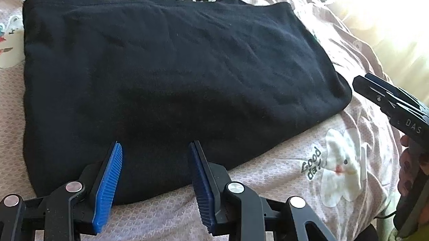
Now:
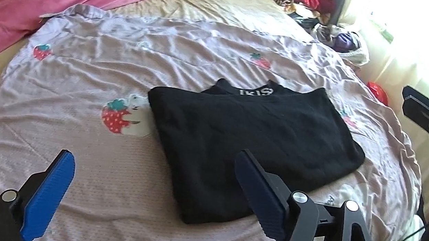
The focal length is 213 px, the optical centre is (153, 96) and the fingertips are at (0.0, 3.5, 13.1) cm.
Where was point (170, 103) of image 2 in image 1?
[45, 12]
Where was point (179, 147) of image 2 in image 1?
[41, 71]
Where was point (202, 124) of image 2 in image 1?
[91, 36]
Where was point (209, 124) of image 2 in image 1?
[103, 36]
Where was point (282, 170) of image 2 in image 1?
[238, 104]
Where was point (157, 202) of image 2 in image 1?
[16, 167]
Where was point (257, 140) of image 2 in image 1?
[188, 54]
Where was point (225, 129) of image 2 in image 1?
[131, 42]
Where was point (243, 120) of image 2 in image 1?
[165, 27]
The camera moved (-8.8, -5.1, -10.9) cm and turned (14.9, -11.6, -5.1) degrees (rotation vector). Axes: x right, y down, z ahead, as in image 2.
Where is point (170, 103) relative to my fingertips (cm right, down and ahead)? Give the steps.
Match in image 1: (45, 12)
Lens distortion: too large to triangulate
Depth by eye ≈ 32.4 cm
Right of the camera = (x - centre x) · depth / focal length = (170 - 153) · 32.4 / 213 = 2.6 cm
Down from the camera = (y - centre y) · depth / focal length = (103 - 96) · 32.4 / 213 = 1.1 cm
Offset = (right, down, depth) - fingertips = (2.6, 1.1, 32.4) - (0.0, 3.5, 13.1) = (2.6, -2.4, 19.3) cm
Would closing now pinch that exact spot? no
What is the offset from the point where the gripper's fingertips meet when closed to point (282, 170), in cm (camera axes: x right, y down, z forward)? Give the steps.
Match in image 1: (238, 104)
Lens distortion: too large to triangulate
Depth by eye ≈ 25.6 cm
Right of the camera ≈ 18.9 cm
Down from the camera ≈ 10.7 cm
Offset = (right, down, depth) - fingertips = (18.9, 10.7, 25.6) - (0.0, 3.5, 13.1) = (18.9, 7.2, 12.5) cm
Would closing now pinch that exact spot? no
